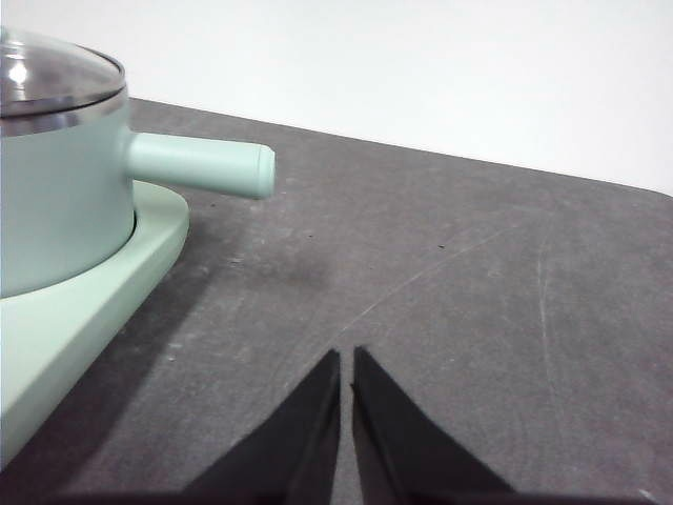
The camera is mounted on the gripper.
Input: the spot at pixel x=512, y=158 or the spot at pixel x=104, y=266 nearer to camera
Use a full sentence.
Output: Checking the spot at pixel x=512, y=158 against the spot at pixel x=104, y=266, the one with less depth is the spot at pixel x=104, y=266.
Input: Camera distance of the spot at pixel x=390, y=195? In m, please. Use a full sentence.
Output: The camera sees the spot at pixel x=390, y=195 at a depth of 0.549 m.
Input: does the spot at pixel x=372, y=432 sit further than 0.2 m away from the lens
Output: No.
Input: Estimate the camera's range to the spot at pixel x=159, y=225. In m, please. Use a full sentence.
Output: The distance from the camera to the spot at pixel x=159, y=225 comes out to 0.309 m.
Input: What's the distance from my viewpoint to the spot at pixel x=143, y=29? In m, please. Use a full sentence.
Output: In this image, the depth of the spot at pixel x=143, y=29 is roughly 0.676 m.
